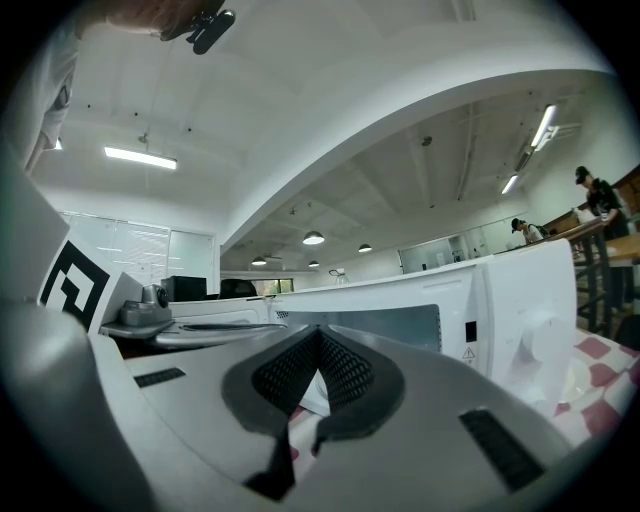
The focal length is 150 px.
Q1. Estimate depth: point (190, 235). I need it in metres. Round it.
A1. 2.60 m

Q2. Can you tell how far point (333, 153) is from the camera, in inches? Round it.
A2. 48 in

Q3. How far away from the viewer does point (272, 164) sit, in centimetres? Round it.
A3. 178 cm

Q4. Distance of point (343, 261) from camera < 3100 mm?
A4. no

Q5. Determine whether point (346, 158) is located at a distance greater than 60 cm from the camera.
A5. yes

